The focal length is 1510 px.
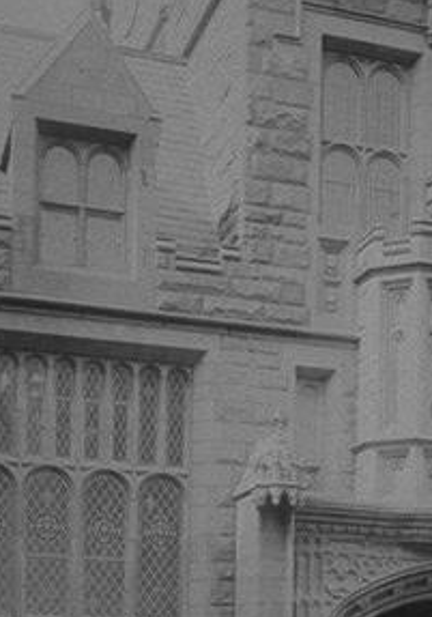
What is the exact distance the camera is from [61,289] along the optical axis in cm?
1552

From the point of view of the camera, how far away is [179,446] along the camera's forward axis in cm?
1600

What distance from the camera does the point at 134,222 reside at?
16075 mm

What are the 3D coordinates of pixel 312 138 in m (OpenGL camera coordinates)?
(1.07, 1.89, -16.76)

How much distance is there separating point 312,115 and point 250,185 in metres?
1.15

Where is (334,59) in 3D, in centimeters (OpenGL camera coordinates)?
(135, 285, -1720)

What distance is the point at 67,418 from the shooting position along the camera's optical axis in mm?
15622

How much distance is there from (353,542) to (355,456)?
45.7 inches

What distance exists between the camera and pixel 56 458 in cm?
1548

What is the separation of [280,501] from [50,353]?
2.84m

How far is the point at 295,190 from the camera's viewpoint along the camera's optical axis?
54.5 feet

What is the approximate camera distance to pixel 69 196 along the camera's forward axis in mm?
16119

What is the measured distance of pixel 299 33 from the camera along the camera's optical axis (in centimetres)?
1678

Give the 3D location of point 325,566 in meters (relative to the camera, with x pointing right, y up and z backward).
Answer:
(1.10, -2.60, -15.24)

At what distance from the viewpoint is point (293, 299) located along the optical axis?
53.6ft

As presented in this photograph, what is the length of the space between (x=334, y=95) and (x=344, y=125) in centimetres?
37

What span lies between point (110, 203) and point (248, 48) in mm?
2307

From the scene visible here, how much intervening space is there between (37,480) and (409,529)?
379cm
